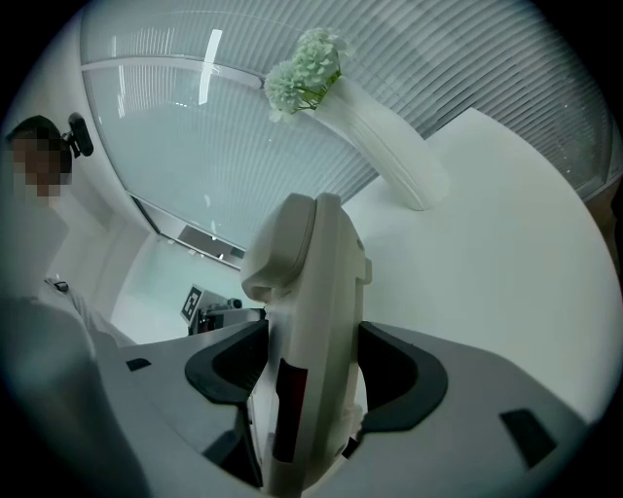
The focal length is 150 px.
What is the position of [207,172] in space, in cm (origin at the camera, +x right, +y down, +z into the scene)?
(-46.6, -33.6, 53.7)

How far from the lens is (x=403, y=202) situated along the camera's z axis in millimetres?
248

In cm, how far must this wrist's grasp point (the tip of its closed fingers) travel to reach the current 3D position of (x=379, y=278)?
18.2

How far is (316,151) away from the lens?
415 mm

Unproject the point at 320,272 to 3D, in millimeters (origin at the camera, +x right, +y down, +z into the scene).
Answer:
(5, 14, 77)

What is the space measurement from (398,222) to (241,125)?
527 millimetres

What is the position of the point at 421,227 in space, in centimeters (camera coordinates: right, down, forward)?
(17.1, -3.1, 19.6)

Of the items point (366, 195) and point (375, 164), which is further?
point (366, 195)

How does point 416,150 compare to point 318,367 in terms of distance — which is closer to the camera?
point 318,367

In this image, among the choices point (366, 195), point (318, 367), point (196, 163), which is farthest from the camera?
point (196, 163)

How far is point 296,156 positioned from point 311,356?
52.1 centimetres

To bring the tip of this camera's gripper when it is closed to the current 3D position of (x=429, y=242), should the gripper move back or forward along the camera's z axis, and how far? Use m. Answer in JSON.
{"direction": "forward", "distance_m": 0.070}

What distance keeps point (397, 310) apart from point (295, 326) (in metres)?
0.179

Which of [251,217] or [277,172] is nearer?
[277,172]

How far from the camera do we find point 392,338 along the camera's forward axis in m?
0.068

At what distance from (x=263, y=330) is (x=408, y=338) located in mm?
93

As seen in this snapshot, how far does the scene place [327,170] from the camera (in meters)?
0.467

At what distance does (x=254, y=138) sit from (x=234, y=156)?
12.1cm

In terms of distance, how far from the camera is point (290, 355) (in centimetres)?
7.1

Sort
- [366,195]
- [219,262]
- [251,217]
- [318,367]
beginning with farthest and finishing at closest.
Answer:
[219,262] > [251,217] > [366,195] > [318,367]

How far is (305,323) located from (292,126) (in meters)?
0.491

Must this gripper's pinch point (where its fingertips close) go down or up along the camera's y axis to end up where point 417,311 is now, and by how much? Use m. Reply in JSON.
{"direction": "down", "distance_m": 0.031}

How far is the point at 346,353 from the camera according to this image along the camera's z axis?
7.6cm

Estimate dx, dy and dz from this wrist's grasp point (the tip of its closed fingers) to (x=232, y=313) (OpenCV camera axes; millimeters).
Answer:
(-95, 33, 60)

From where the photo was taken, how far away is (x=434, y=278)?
0.153 meters

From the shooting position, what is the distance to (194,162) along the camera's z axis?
1.619 feet

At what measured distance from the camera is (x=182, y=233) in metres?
1.624
